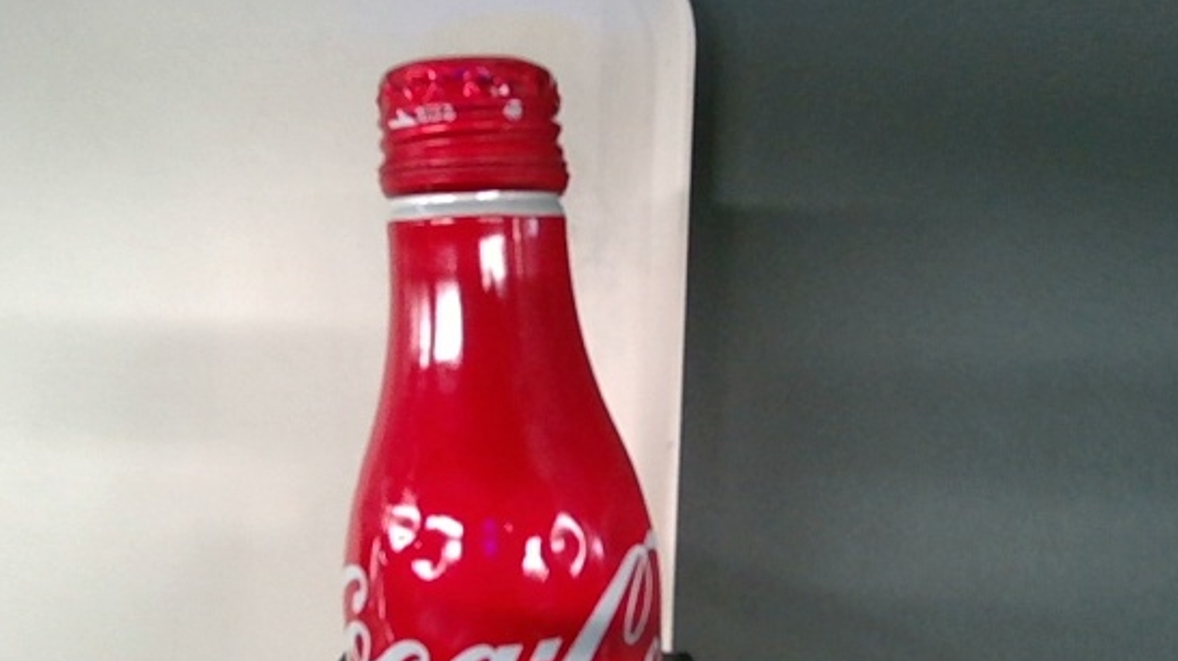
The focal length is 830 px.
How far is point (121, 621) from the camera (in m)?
0.256
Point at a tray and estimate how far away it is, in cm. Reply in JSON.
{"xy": [125, 212], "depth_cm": 23.7}
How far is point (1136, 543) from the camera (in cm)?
22.2
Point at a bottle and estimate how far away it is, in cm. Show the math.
Pixel: (502, 567)
Edges: (358, 490), (638, 490)
Span in the image = 638 - 358 = 280 px
True span ≈ 3.8 cm
Distance from the camera = focal length · true span / span in the image = 830 · 3.8 / 280 = 11.3 cm
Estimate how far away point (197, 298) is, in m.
0.239
